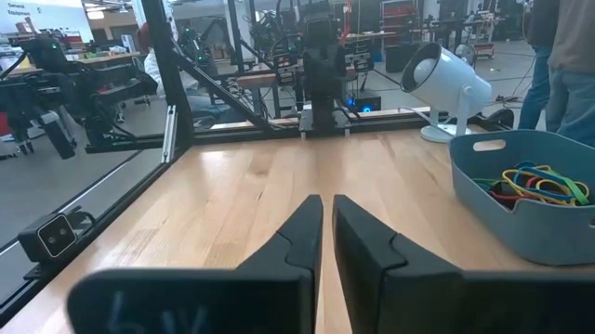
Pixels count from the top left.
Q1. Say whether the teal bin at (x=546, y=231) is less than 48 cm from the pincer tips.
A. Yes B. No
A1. A.

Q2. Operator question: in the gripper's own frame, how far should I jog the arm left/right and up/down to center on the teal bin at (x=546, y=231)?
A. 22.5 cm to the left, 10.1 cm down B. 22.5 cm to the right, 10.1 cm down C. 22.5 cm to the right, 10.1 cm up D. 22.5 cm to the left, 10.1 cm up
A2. B.

